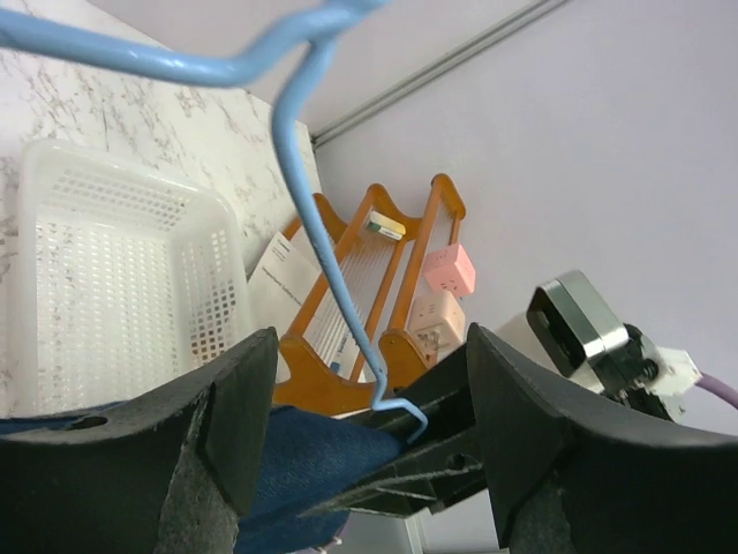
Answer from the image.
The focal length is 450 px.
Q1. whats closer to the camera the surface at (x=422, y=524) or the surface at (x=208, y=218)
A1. The surface at (x=208, y=218).

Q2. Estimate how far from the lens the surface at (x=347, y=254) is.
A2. 80.3 cm.

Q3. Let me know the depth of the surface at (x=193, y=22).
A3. 76.4 cm.

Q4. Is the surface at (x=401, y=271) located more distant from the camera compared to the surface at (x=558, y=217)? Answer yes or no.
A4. Yes.

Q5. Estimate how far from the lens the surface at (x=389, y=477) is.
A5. 22.0 cm.

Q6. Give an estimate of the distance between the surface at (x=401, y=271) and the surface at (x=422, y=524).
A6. 54.1 cm.

